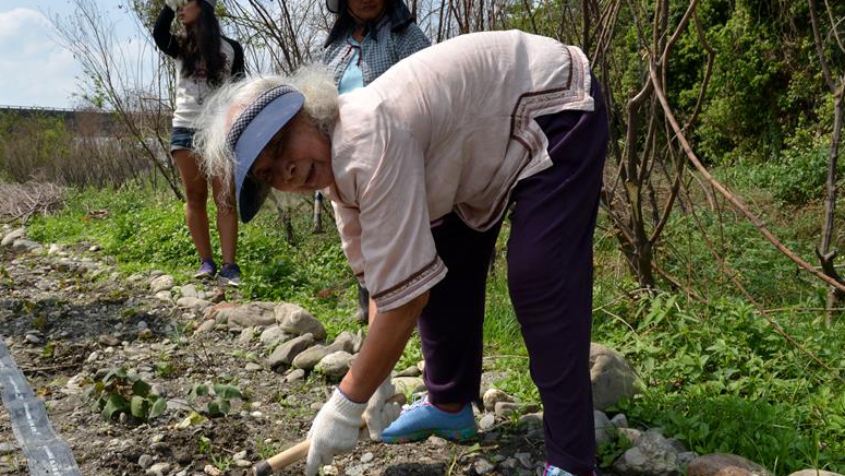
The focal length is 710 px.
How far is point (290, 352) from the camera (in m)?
3.016
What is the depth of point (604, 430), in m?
2.119
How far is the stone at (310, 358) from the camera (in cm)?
293.9
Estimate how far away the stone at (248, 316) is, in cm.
357.2
